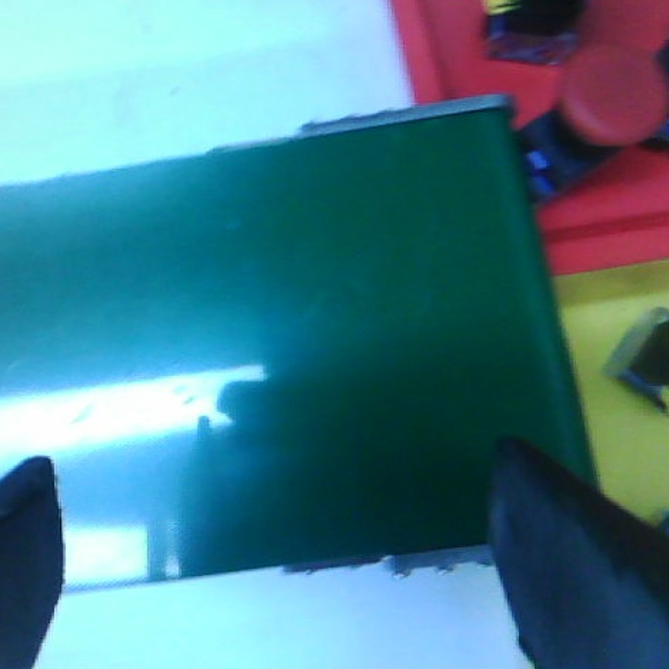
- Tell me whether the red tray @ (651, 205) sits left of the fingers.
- no
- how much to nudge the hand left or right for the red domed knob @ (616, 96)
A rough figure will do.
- 12 centimetres to the right
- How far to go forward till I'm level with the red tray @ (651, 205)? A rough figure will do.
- 22 centimetres
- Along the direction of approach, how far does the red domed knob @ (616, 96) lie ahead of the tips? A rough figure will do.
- 16 centimetres
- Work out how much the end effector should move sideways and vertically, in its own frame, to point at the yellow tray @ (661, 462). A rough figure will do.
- 16 centimetres to the right, 10 centimetres down
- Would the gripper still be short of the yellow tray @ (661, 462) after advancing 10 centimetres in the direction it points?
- yes
